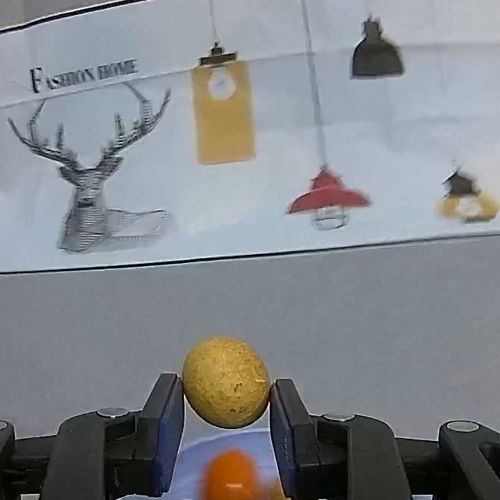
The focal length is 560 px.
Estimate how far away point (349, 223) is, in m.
0.517
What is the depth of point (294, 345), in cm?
40.7
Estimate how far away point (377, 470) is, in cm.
8.1
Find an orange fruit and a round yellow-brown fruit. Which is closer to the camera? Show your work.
Orange fruit: pixel (231, 482), depth ≈ 28.6 cm
Round yellow-brown fruit: pixel (227, 381), depth ≈ 14.0 cm
Comparison: 14.0 < 28.6
Closer to the camera: round yellow-brown fruit
